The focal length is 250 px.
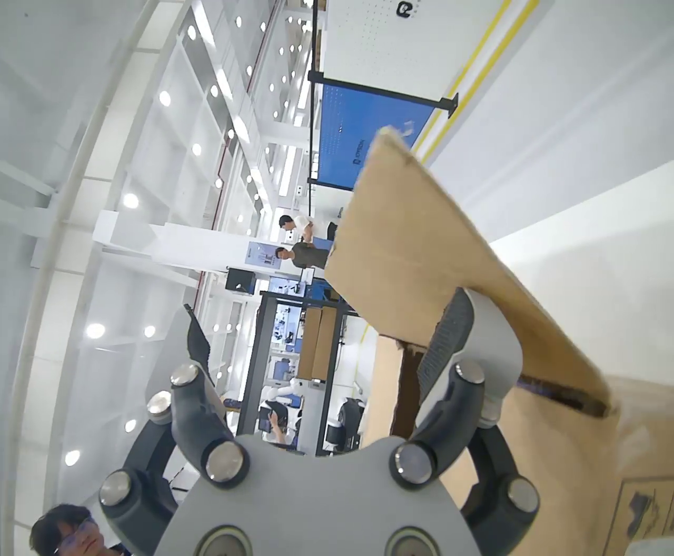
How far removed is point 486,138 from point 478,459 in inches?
79.15

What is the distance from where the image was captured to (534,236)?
32.4 centimetres

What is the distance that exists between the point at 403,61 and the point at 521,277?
2.081 m

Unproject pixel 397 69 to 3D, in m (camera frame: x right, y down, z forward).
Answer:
(0.464, -1.492, 1.813)

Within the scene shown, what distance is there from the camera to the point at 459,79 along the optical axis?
5.981ft

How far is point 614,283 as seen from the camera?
8.52 inches

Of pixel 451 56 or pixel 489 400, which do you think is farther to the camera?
pixel 451 56

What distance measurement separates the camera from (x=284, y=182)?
574.9cm

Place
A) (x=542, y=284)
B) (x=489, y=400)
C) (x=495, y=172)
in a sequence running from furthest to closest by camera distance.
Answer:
(x=495, y=172), (x=542, y=284), (x=489, y=400)

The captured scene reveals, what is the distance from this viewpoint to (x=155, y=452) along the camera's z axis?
0.222ft

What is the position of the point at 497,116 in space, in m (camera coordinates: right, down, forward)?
(1.005, -0.960, 1.504)

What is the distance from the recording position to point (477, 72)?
1.707 meters

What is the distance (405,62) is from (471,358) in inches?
91.41

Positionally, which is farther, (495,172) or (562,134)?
(495,172)

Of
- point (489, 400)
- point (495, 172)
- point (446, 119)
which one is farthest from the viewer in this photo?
point (446, 119)

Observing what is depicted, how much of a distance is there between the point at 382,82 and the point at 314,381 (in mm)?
2172

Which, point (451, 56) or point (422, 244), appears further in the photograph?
point (451, 56)

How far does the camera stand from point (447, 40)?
5.173 feet

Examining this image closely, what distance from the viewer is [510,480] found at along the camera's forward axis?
6.3 cm

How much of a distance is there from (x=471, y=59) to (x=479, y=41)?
0.391ft

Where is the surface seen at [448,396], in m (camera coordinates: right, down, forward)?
(0.032, 0.035, 0.071)

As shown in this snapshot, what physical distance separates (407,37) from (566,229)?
2.006 meters

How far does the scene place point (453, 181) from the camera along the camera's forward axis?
6.414 ft
